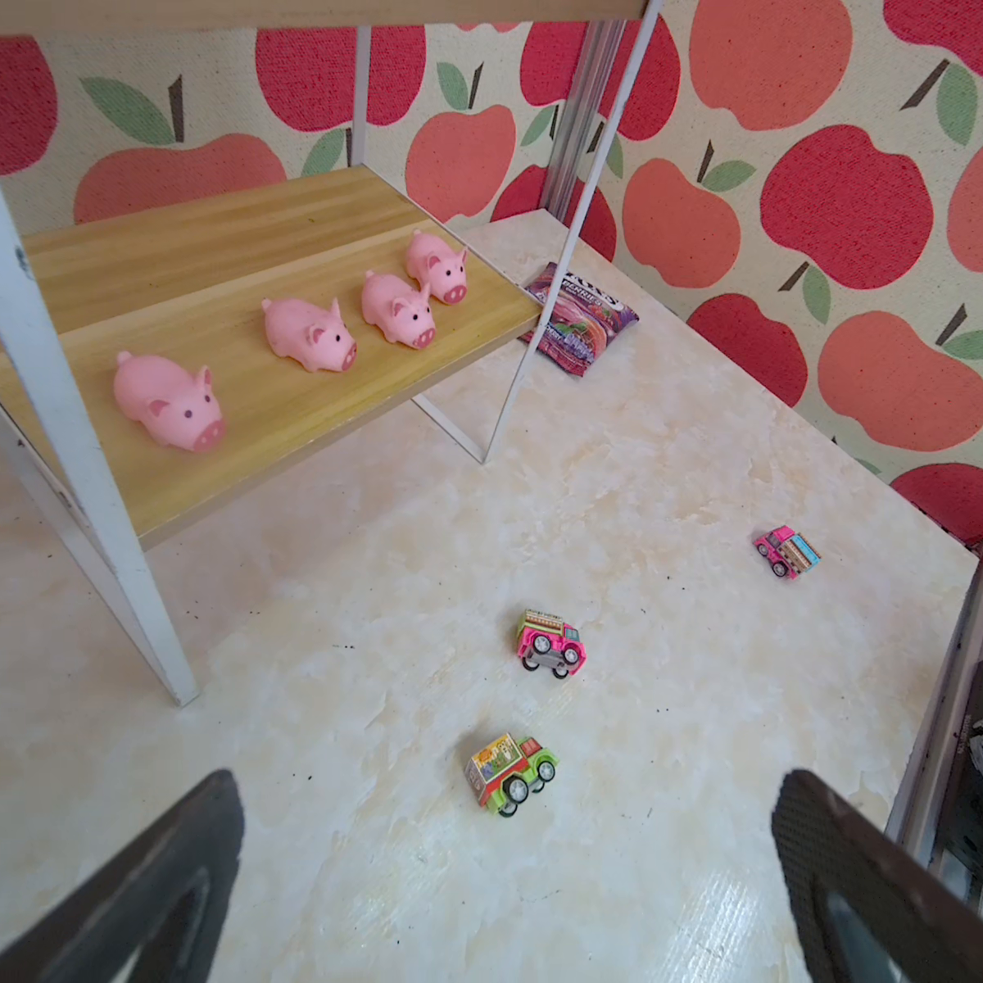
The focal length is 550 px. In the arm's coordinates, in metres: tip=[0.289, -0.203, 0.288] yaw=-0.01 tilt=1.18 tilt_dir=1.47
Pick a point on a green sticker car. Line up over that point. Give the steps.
Green sticker car: at (510, 773)
Going straight down, the gripper lands at: (397, 923)
Offset right in the picture ≈ 0.059 m
Offset up in the picture ≈ 0.068 m
Picture right, in the arm's axes = (cos(yaw), sin(yaw)) = (cos(-0.01), sin(-0.01)) = (1.000, -0.010)
Picture up, in the arm's axes = (-sin(yaw), cos(yaw)) = (0.010, 1.000)
Move = offset right × picture right + offset up × picture up = 0.059 × (1.000, -0.010) + 0.068 × (0.010, 1.000) = (0.060, 0.067) m
Target = tip + move = (0.289, -0.203) + (0.060, 0.067) = (0.349, -0.136) m
Length of the move = √(0.060² + 0.067²) = 0.090 m
Already lined up (within 0.02 m)? 0.090 ≥ 0.02, so no
